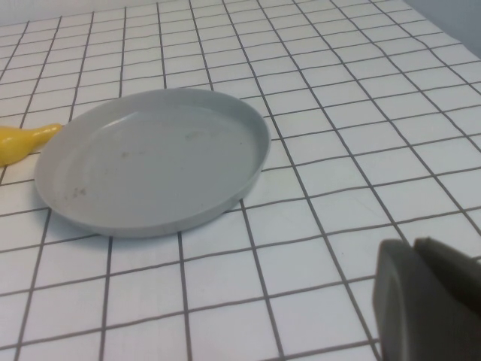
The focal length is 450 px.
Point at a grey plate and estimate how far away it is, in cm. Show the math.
Pixel: (152, 163)
Opposite edges: (38, 192), (269, 134)
Apparent size = √((269 − 38)² + (192 − 134)²) = 238 px
True size ≈ 19.4 cm
Depth = focal length × true size ÷ apparent size = 450 × 19.4 ÷ 238 = 36.7 cm
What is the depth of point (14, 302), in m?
0.300
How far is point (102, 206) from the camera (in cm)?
35.9
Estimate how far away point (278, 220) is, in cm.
34.1
